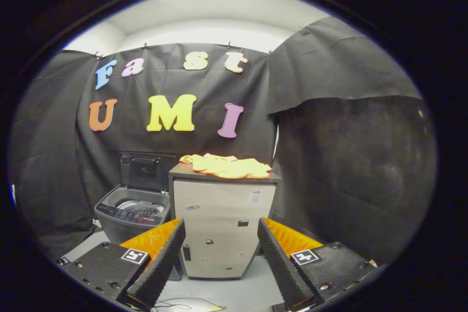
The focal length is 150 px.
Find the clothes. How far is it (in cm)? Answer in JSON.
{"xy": [228, 166], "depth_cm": 51.8}
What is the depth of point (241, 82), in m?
0.973
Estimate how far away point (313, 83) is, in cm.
50.9
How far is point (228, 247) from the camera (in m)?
0.523
